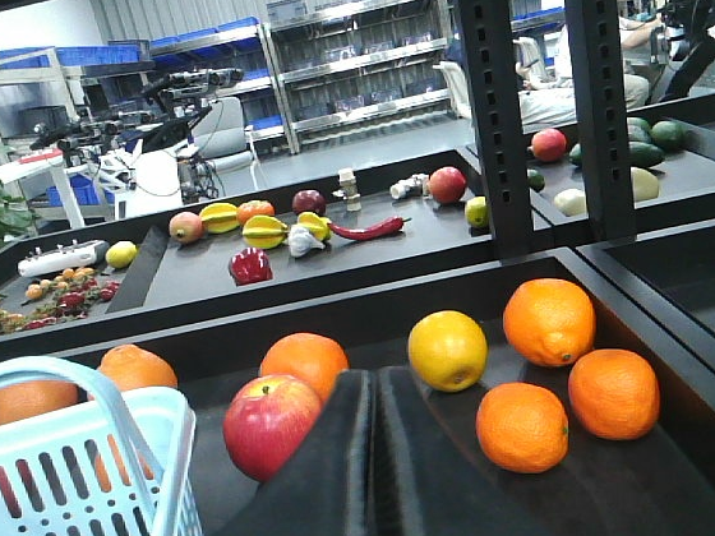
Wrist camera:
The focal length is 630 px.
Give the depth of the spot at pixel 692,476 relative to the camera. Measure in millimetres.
497mm

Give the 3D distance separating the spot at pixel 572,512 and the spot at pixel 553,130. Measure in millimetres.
1147mm

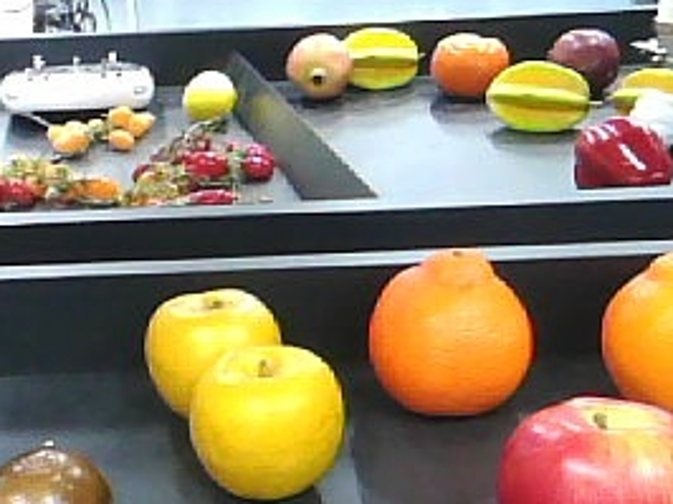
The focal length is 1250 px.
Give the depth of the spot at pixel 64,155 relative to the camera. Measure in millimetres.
1298mm

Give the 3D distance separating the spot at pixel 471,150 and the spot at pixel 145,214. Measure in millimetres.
492mm

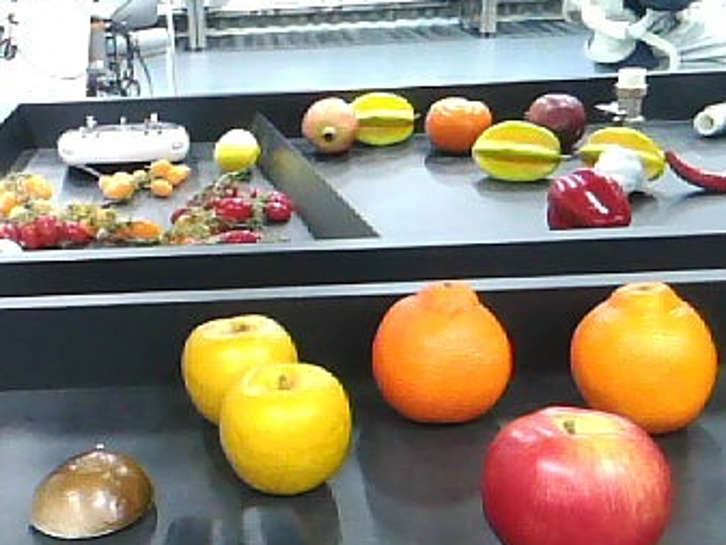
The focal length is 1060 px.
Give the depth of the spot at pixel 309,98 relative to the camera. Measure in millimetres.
1577mm

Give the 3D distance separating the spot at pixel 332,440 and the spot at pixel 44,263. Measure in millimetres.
364mm

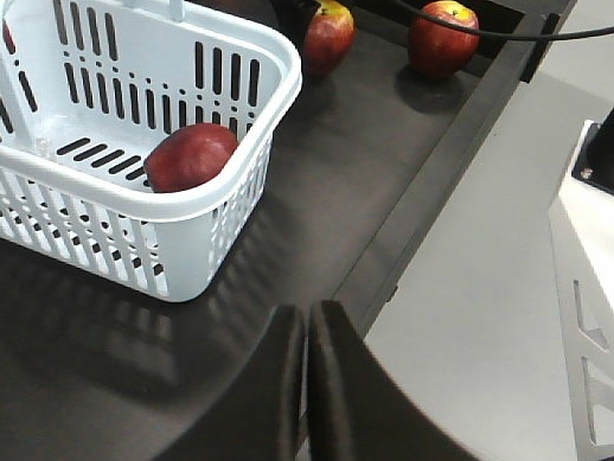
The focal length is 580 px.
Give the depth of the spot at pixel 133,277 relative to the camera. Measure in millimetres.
434mm

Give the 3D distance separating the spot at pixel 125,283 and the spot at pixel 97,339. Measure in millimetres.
44mm

